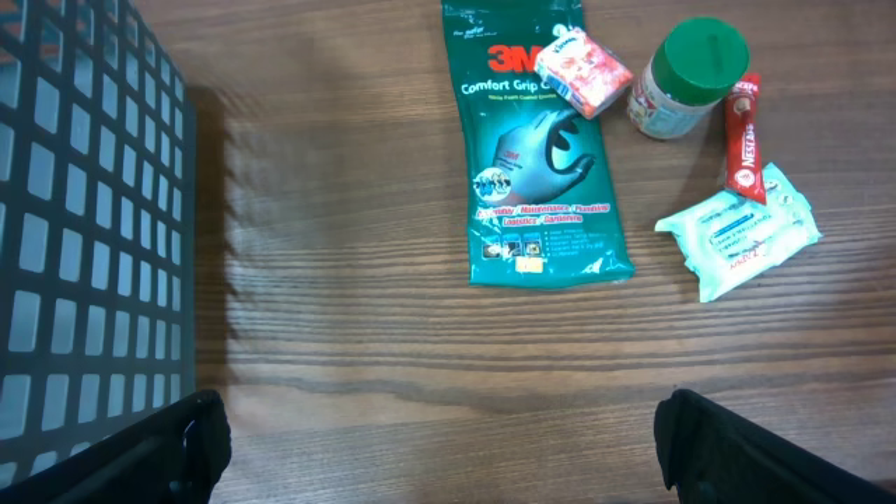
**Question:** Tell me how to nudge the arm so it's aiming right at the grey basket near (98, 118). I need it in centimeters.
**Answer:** 20.6 cm left, 2.7 cm up

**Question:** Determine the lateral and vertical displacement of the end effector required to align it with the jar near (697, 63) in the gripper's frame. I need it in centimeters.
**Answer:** 19.1 cm right, 5.0 cm up

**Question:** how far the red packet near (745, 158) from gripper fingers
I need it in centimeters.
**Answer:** 39.5 cm

